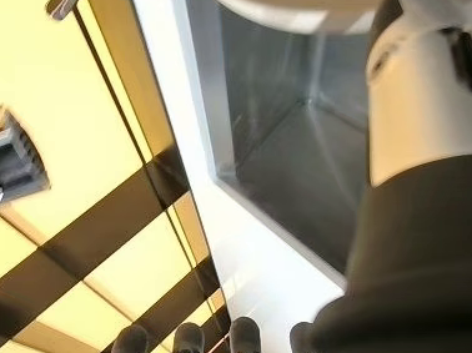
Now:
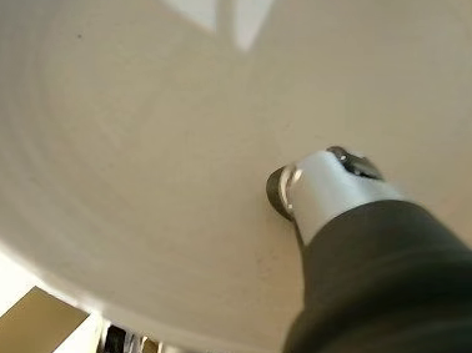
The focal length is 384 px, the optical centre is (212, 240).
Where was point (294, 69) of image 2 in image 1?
out of view
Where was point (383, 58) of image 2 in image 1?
out of view
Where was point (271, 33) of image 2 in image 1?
out of view
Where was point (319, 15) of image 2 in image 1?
out of view
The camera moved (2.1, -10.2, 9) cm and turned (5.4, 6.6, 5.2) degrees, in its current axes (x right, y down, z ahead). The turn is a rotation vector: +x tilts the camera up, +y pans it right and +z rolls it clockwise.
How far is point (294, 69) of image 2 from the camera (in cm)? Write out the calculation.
In image 1: out of view, so can't triangulate
Depth: about 15.0 cm
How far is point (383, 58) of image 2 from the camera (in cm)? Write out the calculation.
In image 1: out of view, so can't triangulate
Depth: about 15.1 cm
